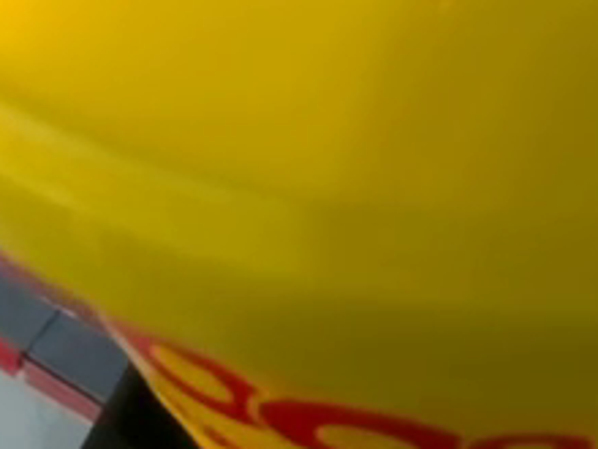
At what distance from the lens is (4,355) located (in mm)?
1293

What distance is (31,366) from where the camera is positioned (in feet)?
4.17

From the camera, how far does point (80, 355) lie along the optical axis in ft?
4.07

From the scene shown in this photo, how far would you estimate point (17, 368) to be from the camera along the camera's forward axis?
1282 mm
